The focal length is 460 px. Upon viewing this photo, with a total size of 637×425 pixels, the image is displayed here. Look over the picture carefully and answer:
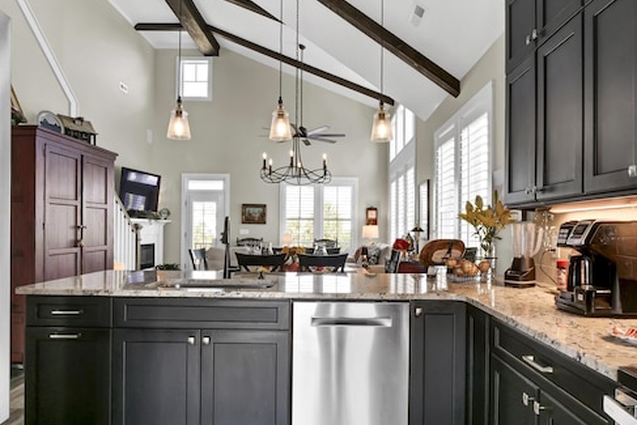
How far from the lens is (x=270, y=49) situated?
9.34 meters

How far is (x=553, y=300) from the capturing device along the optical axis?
7.16 feet

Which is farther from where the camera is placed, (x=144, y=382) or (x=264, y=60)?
(x=264, y=60)

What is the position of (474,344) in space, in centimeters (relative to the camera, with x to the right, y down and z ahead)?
(79, 67, 226)

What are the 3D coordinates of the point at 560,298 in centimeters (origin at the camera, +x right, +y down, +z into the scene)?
(104, 37, 192)

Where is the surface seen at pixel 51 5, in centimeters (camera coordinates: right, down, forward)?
(-364, -282, 654)

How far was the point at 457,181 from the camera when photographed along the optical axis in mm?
4691

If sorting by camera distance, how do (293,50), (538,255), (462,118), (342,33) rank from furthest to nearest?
1. (293,50)
2. (342,33)
3. (462,118)
4. (538,255)

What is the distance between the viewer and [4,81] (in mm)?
1218

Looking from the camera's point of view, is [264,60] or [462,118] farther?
[264,60]

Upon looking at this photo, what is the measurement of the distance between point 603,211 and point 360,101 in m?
8.62

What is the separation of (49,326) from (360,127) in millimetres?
8862

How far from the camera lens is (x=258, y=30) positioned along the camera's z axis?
844cm

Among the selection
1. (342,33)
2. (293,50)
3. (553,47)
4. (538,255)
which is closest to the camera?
(553,47)

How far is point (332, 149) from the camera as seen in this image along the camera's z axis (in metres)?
10.6

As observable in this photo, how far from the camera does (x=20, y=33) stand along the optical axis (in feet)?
19.1

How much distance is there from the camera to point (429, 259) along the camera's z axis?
11.1ft

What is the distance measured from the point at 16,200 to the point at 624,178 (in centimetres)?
496

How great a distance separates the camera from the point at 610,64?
5.48 ft

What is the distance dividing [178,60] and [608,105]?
394 inches

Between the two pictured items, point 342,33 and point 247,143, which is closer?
point 342,33

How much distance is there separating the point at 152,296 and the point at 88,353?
1.50ft

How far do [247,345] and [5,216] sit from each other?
1443 mm
